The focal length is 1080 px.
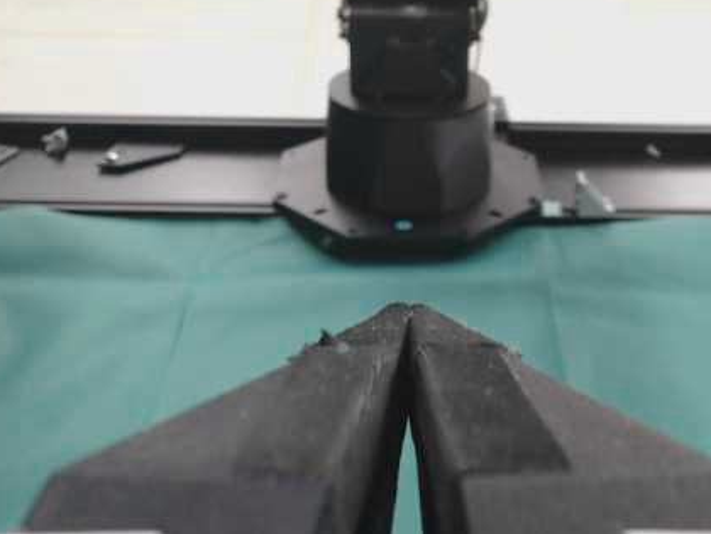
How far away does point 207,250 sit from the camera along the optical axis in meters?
0.67

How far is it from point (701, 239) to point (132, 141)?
1.333 ft

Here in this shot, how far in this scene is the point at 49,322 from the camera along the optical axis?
1.942ft

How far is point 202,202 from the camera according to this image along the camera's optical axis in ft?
2.34

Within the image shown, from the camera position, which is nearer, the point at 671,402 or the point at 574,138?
the point at 671,402

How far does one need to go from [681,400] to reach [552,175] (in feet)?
0.88

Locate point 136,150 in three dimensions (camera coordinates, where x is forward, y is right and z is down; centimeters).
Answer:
(78.0, -15.7, -8.4)

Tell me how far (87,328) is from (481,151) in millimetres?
271

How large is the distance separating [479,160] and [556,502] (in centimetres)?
64.2

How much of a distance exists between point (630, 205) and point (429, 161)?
6.53 inches

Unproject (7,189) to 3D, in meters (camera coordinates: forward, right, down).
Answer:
(0.717, -0.228, -0.051)

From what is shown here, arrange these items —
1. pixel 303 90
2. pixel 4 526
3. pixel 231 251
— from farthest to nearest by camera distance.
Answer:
pixel 303 90, pixel 231 251, pixel 4 526

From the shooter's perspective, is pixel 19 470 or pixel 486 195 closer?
pixel 19 470

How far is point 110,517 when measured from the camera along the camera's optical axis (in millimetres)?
58

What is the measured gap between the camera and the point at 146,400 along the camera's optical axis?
0.54m

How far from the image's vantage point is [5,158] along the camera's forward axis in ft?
2.48

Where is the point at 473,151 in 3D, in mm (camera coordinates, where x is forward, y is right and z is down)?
(683, 75, -73)

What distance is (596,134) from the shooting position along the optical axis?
83.2 cm

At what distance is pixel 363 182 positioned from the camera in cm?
67.7

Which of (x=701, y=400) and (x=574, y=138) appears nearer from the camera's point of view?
(x=701, y=400)

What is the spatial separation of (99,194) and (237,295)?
156 millimetres

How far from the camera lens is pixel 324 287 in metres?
0.63

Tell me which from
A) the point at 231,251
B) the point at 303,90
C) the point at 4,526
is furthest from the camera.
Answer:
the point at 303,90
